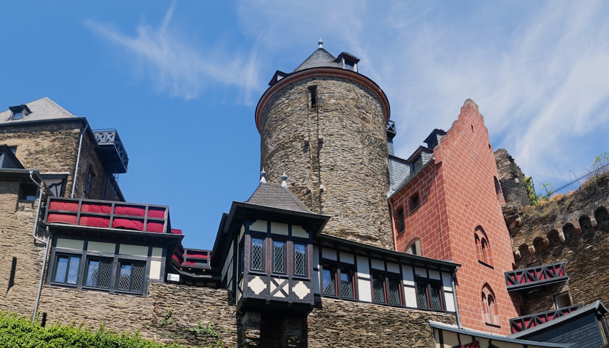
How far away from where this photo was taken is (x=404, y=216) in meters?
28.1

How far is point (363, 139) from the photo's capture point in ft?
97.4

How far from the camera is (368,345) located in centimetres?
2031

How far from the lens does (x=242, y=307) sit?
18.3m

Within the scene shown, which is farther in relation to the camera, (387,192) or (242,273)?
(387,192)

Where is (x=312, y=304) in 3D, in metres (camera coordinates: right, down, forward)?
(0.23, 3.97, 18.64)

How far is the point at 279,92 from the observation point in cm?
3147

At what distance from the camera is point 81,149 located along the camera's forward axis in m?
27.8

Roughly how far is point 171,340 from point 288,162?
12.6 m

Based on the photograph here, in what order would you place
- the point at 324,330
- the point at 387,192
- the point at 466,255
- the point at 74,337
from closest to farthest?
the point at 74,337 < the point at 324,330 < the point at 466,255 < the point at 387,192

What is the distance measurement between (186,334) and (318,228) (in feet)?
17.9

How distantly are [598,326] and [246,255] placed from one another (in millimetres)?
11513

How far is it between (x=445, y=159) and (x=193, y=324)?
1343 cm

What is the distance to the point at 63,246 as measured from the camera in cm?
1958

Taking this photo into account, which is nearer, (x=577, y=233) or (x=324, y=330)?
(x=324, y=330)

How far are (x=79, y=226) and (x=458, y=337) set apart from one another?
1326 cm

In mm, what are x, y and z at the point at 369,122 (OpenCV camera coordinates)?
(3280, -2563, 30688)

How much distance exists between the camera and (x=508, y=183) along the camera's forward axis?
3506cm

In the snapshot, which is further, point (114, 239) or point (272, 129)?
point (272, 129)

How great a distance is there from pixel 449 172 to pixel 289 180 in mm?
7307

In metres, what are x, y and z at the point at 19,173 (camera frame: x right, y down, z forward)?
(-9.53, -0.02, 20.45)

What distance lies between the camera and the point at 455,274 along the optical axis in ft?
78.6

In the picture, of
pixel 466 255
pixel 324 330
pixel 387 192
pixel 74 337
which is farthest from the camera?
pixel 387 192
